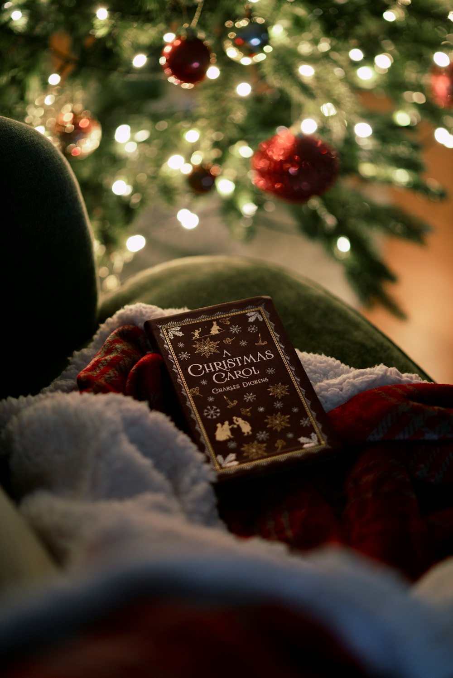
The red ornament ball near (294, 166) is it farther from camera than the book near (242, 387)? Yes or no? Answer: Yes.
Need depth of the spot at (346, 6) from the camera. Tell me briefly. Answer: 71.4 cm.
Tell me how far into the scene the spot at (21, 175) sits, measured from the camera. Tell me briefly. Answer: Estimated at 50.7 cm.
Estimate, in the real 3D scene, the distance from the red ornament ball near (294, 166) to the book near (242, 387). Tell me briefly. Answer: Close to 31.4 cm.
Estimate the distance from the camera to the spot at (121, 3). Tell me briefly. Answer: About 67.3 cm from the camera.
